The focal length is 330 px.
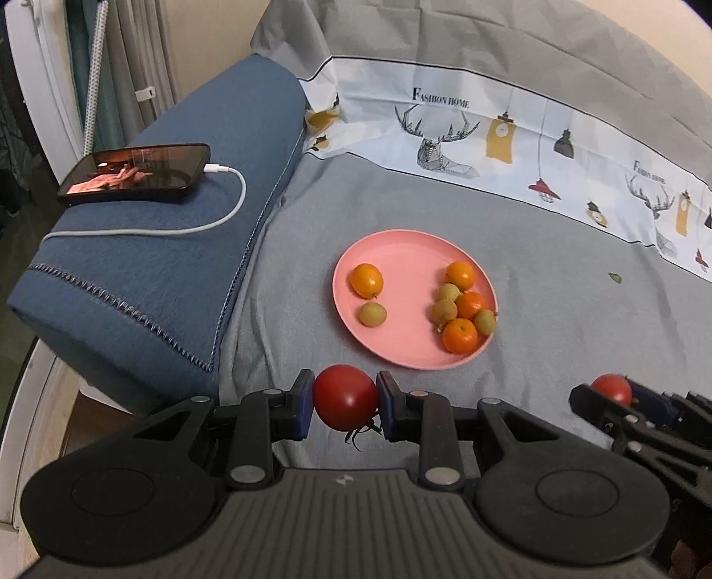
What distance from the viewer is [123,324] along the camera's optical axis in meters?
0.194

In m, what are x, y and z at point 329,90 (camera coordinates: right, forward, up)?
(-0.034, 0.537, 0.390)

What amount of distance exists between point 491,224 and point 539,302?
0.158 metres

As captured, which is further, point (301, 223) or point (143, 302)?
point (301, 223)

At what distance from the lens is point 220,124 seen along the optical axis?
348 mm

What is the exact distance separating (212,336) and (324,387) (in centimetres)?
20.1

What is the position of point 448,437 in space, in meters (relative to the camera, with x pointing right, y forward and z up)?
(0.026, 0.077, -0.035)

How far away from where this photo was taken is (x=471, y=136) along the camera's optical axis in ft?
2.013

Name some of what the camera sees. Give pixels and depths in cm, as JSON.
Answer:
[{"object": "pink plate", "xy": [414, 355], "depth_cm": 35.0}, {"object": "grey sheet", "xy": [557, 276], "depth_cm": 44.2}]

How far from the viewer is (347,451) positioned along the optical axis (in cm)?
28.9

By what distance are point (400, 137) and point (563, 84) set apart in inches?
16.20

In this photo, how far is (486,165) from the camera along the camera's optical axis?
0.593 meters

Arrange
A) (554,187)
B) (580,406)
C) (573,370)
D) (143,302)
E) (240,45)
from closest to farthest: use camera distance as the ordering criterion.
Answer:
(580,406) < (143,302) < (573,370) < (554,187) < (240,45)

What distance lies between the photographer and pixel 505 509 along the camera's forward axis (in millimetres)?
46

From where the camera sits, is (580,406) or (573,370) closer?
(580,406)

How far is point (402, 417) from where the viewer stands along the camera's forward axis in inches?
3.96

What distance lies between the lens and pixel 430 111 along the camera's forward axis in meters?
0.601

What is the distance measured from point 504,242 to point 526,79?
0.396 meters
